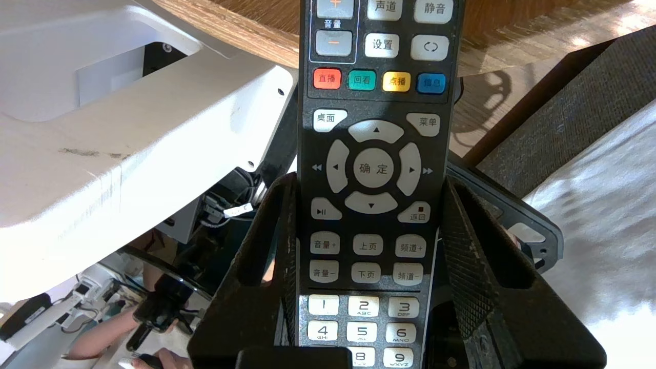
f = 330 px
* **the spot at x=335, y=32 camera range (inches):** 4
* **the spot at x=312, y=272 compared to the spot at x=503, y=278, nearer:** spot at x=503, y=278
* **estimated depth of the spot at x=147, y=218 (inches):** 9
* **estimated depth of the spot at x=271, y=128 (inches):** 13
